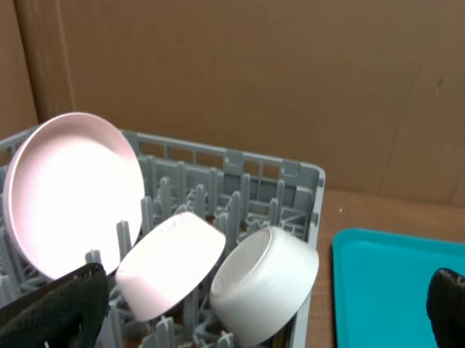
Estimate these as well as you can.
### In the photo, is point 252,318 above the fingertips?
No.

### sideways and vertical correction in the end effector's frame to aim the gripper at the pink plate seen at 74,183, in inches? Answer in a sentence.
It's 8.6 inches left and 4.4 inches down in the gripper's frame.

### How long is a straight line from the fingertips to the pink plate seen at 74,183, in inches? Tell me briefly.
My estimate: 13.9 inches.

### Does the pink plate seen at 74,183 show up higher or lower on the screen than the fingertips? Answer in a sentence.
In the frame, the pink plate seen at 74,183 appears higher than the fingertips.

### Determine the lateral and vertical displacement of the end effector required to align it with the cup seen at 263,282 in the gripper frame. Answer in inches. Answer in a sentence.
Aligning the claw with the cup seen at 263,282 in the end effector's frame takes 0.2 inches left and 5.7 inches down.

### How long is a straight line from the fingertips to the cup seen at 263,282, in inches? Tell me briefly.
My estimate: 7.9 inches.

